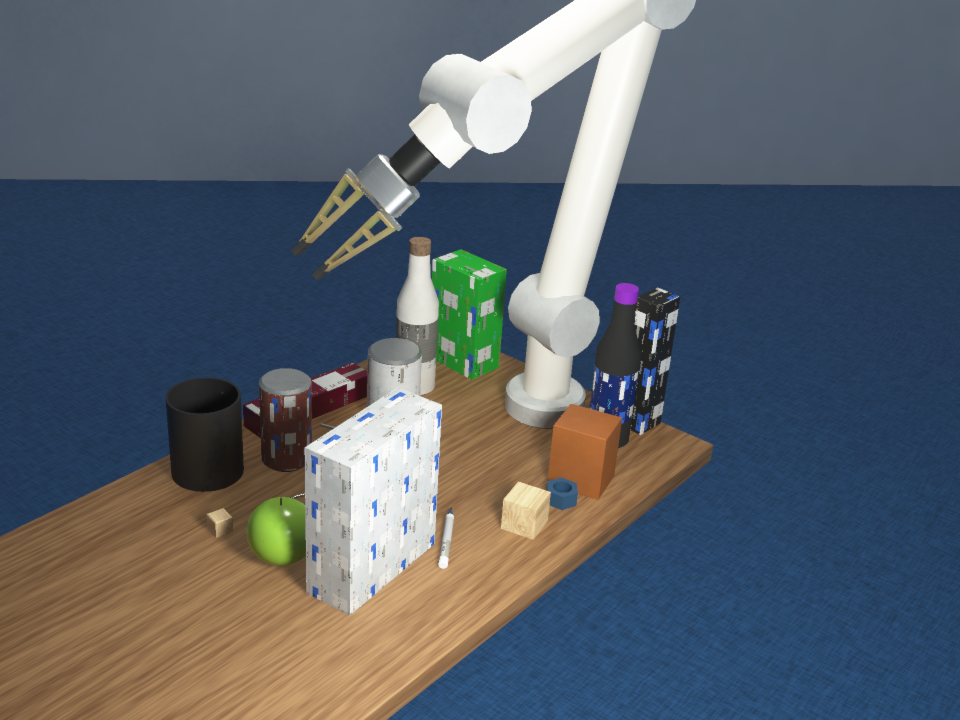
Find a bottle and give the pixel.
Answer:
(618, 362)

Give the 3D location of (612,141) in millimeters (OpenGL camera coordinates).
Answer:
(171, 281, -1528)

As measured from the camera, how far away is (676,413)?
3.114 meters

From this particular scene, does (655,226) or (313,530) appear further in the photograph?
(655,226)

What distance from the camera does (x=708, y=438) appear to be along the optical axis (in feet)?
9.887

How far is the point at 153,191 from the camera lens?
427.3 cm

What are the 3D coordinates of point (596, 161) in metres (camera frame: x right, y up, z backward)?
(0.151, 0.257, -1.536)

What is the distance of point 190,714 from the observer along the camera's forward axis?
3.821 ft

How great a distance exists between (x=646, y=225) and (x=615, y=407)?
9.037ft

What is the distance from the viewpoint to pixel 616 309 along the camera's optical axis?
1559 millimetres

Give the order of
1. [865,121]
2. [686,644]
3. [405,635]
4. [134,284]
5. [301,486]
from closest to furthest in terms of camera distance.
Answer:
[405,635], [301,486], [686,644], [134,284], [865,121]

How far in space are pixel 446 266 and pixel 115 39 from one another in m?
2.836

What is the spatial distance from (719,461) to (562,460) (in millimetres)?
1484

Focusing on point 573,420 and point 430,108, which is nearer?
point 430,108

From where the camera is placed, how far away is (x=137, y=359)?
319.2 centimetres

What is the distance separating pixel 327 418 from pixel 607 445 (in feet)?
1.348

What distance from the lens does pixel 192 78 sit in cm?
421.4

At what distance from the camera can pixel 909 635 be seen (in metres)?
2.394
